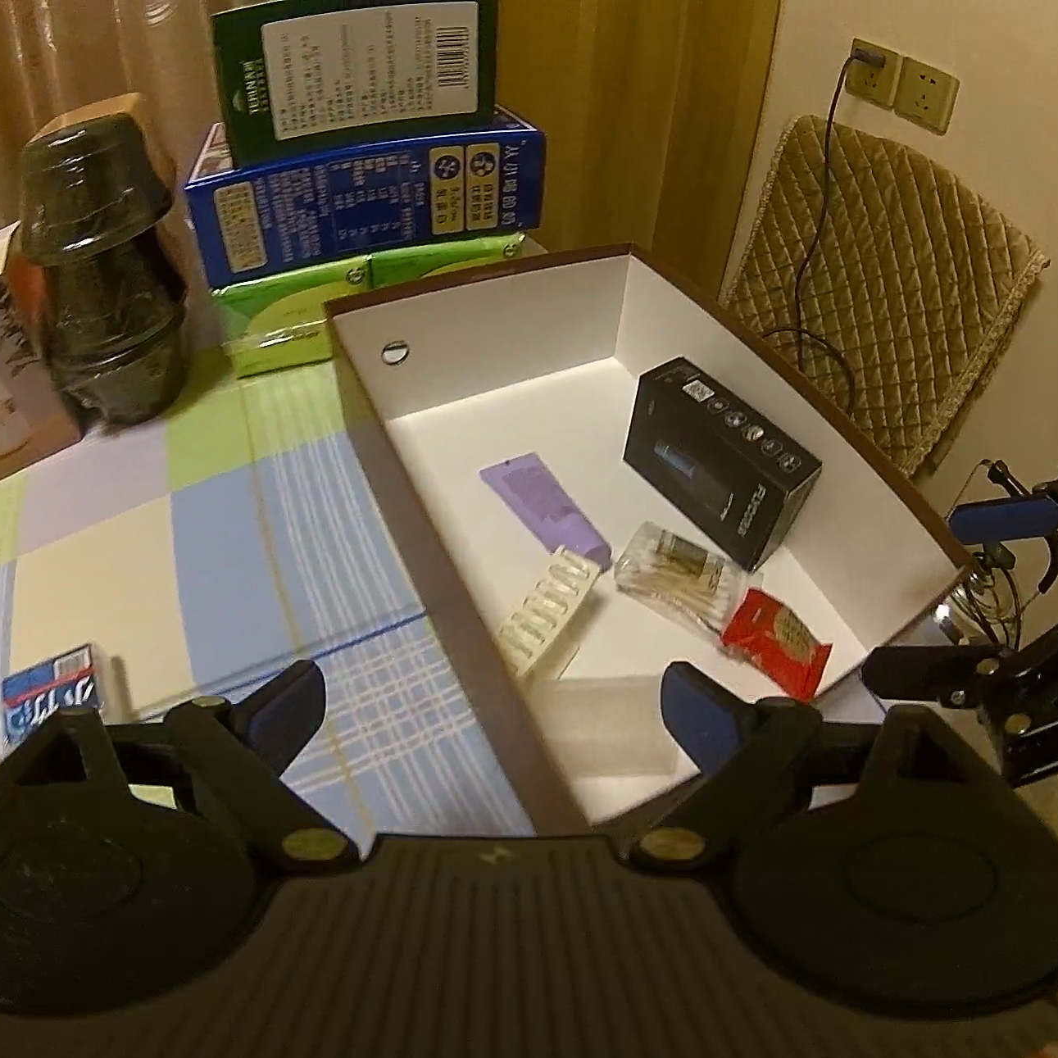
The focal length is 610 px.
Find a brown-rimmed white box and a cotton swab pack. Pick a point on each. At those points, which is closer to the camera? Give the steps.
Brown-rimmed white box: at (509, 328), depth ≈ 44.8 cm
Cotton swab pack: at (677, 571), depth ≈ 35.0 cm
Depths: 35.0 < 44.8
Answer: cotton swab pack
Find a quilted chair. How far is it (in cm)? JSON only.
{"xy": [900, 285], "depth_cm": 63.0}
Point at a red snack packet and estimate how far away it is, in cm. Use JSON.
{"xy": [778, 638], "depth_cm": 32.0}
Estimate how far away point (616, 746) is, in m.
0.31
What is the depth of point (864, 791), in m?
0.06
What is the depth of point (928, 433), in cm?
65.3
